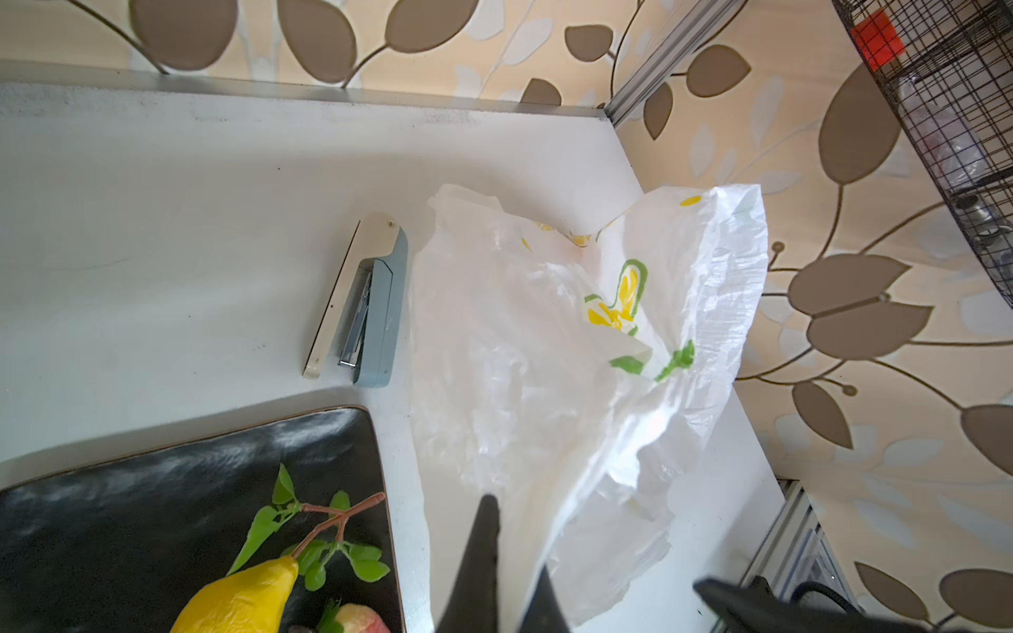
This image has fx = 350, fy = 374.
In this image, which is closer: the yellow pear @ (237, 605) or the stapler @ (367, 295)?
The yellow pear.
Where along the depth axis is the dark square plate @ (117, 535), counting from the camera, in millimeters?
Approx. 212 mm.
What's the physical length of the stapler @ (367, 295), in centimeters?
Approx. 13.1 cm.
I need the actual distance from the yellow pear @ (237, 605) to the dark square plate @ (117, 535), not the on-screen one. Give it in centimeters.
Approx. 8.8 cm.
